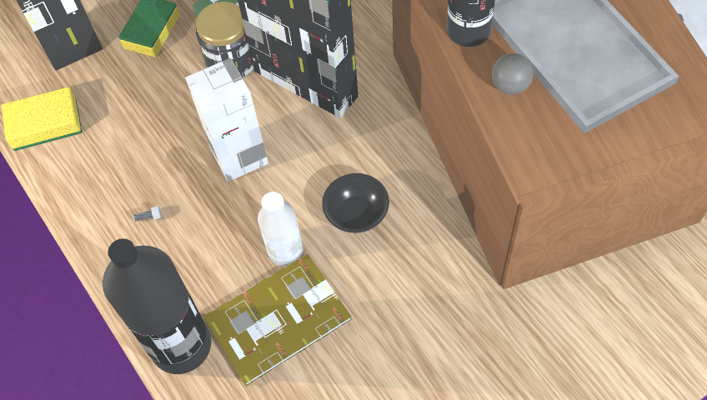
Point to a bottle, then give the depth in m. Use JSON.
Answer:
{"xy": [279, 229], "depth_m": 1.262}

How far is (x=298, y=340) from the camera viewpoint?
4.234 ft

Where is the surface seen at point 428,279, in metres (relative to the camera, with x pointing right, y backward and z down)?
(0.110, -1.337, 0.116)

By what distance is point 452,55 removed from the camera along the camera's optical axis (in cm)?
121.9

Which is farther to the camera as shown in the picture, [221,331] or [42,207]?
[42,207]

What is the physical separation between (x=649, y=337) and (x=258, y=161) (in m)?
0.630

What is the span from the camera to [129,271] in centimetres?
104.9

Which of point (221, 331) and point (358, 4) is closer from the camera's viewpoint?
point (221, 331)

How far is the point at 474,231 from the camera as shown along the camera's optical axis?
1366mm

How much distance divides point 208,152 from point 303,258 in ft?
0.817

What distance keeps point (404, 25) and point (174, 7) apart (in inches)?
16.83

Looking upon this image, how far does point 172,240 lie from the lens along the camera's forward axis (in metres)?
1.388

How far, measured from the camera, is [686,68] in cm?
119.0

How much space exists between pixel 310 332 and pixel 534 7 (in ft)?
1.786

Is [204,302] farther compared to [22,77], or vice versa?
[22,77]

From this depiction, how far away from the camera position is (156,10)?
5.131 ft

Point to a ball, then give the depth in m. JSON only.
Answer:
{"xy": [512, 73], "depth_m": 1.143}

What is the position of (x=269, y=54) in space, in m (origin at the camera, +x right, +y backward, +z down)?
(-0.132, -1.450, -0.229)

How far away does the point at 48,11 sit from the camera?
4.737ft
